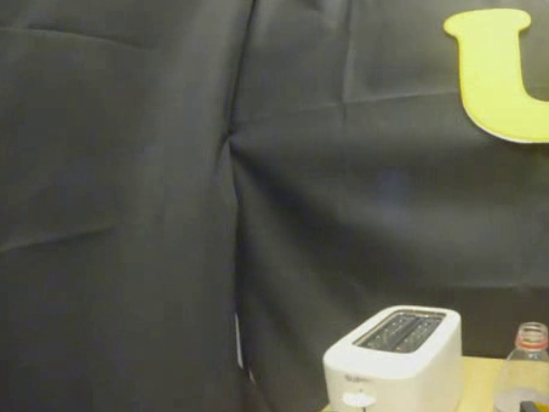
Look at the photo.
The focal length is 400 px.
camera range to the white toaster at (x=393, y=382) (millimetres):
362
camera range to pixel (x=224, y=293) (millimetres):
824
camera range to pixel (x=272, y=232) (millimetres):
862
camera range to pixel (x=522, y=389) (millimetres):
274
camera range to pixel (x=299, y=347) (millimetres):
850
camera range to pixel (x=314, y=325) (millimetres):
824
